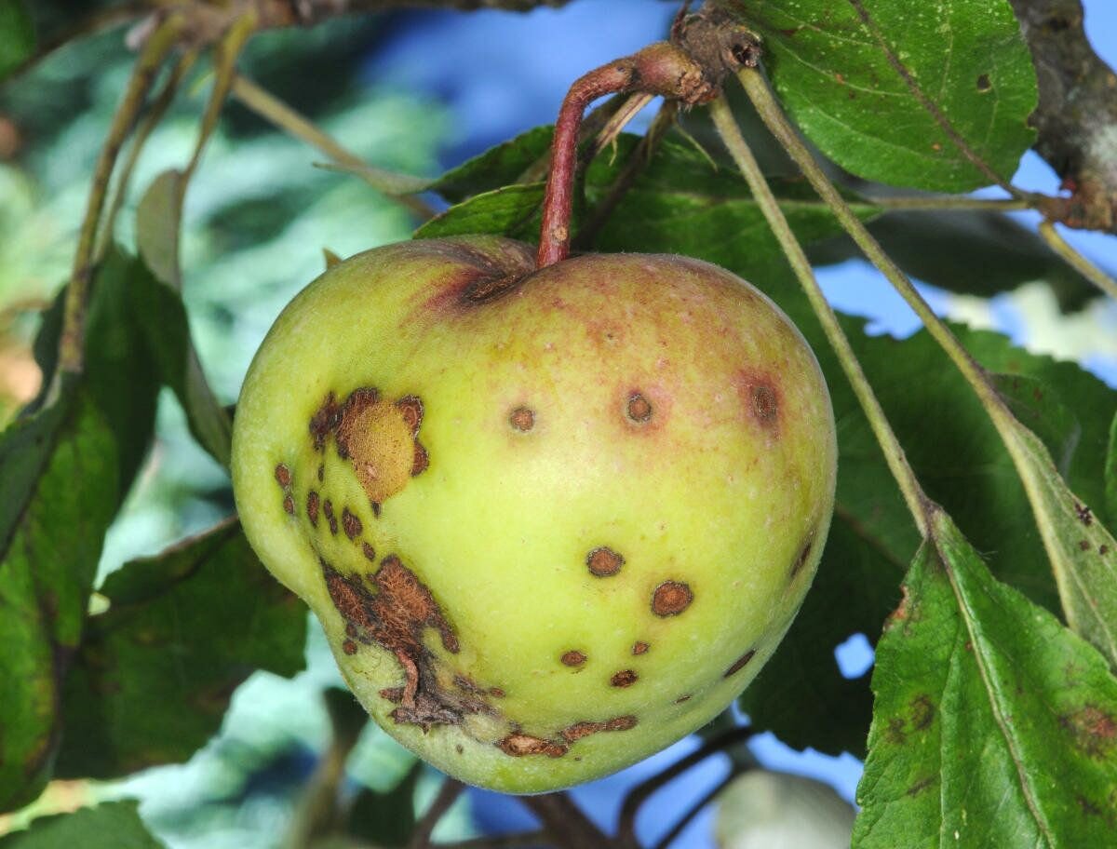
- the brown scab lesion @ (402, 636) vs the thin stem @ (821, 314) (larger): The thin stem.
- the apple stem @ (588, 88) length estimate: 0.027m.
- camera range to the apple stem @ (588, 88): 0.195m.
